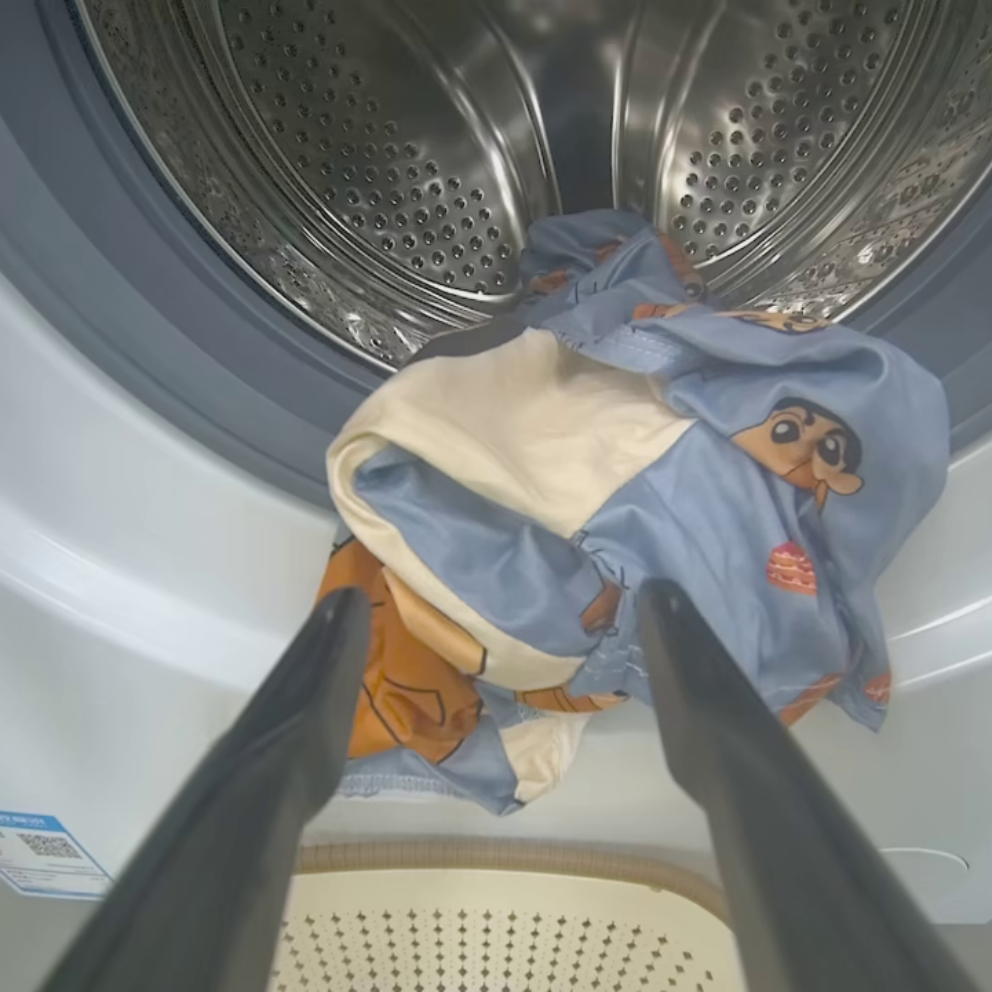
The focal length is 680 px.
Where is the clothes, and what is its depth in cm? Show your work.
Location: (689, 538)
Edges: (334, 499), (910, 533)
Size in the image = √((910 − 334)² + (533 − 499)²) = 577 px
Real size ≈ 15.8 cm
Depth = focal length × real size ÷ size in the image = 680 × 15.8 ÷ 577 = 18.6 cm
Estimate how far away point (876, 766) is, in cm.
26.6
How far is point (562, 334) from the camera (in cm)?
22.6
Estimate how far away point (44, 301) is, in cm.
16.9
